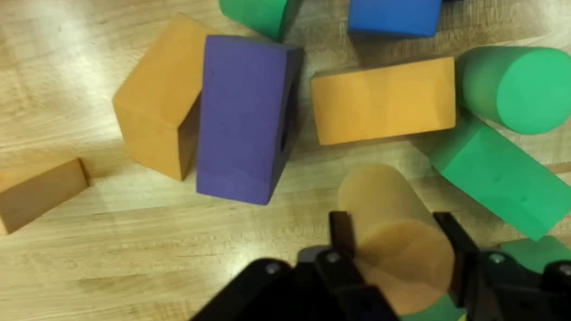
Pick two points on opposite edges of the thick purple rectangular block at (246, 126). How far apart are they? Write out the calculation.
True span ≈ 7.4 cm
Edge pixels: (239, 200), (255, 39)
Span in pixels = √((255 - 239)² + (200 - 39)²) = 162 px
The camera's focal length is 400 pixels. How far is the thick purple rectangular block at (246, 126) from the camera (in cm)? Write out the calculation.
Distance = focal length × true span / span in pixels = 400 × 7.4 / 162 = 18.3 cm
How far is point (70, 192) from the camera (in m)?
0.259
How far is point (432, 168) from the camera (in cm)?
26.0
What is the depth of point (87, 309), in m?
0.315
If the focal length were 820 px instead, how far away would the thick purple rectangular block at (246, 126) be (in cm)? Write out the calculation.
Distance = focal length × true span / span in pixels = 820 × 7.4 / 162 = 37.5 cm
